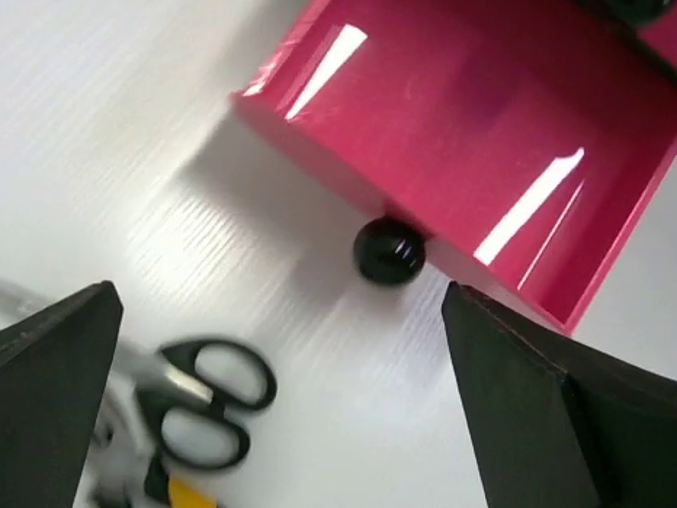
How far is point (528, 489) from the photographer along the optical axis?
0.100 meters

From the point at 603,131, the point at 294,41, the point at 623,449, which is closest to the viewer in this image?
the point at 623,449

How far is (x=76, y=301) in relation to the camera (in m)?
0.125

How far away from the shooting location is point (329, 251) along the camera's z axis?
12.16 inches

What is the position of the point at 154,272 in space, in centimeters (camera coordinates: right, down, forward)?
(-9.1, 0.9, 27.7)

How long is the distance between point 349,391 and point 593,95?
19.3cm

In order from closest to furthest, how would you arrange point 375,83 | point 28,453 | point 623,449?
point 623,449
point 28,453
point 375,83

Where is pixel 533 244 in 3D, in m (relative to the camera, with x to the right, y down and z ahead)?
(0.094, -0.005, 0.280)

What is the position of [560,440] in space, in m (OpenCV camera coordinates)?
(0.033, 0.027, 0.087)

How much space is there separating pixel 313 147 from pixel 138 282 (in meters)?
0.112

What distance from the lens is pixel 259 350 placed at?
11.49 inches

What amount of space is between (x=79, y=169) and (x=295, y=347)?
0.141m

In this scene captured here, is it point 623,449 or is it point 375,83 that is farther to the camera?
point 375,83

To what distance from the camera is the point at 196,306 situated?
283mm

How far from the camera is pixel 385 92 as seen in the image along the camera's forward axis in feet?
0.846

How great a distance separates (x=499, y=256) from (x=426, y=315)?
2.62 inches

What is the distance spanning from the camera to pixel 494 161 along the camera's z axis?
274 millimetres

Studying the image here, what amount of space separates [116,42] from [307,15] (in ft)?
0.385

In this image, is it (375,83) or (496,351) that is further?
(375,83)

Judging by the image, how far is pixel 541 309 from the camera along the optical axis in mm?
256

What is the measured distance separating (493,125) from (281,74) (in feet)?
0.356

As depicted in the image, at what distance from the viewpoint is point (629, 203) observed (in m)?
0.271

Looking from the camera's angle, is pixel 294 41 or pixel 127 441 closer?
pixel 294 41
